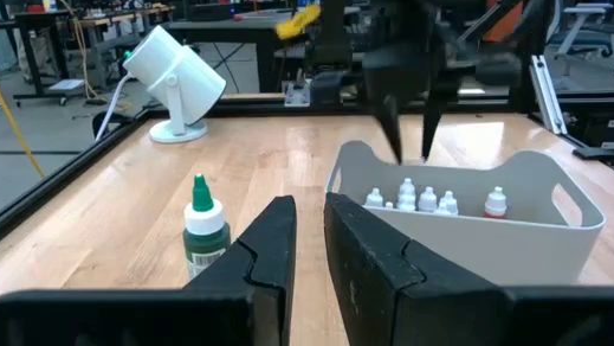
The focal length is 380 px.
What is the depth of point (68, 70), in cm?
371.1
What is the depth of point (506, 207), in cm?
38.6
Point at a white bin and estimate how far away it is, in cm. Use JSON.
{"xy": [523, 250], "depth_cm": 27.1}
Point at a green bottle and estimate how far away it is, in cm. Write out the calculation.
Position in the image: (208, 229)
Endpoints: (185, 227), (227, 222)
Apparent span = sqrt((227 - 185)**2 + (227 - 222)**2) = 42 px
Actual span ~ 2.9 cm
Depth = focal length * actual span / apparent span = 380 * 2.9 / 42 = 26.2 cm
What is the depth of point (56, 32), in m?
3.463
